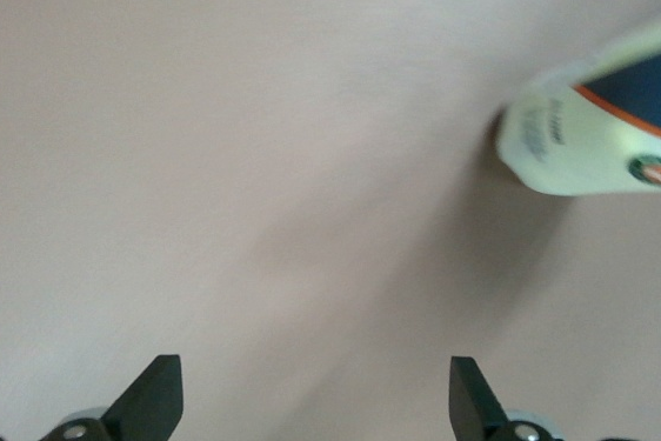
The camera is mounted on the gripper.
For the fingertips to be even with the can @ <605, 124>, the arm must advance 45 mm.
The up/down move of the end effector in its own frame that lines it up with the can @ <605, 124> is 97 mm up.
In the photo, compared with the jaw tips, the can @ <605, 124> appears higher.
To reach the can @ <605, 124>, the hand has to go right.
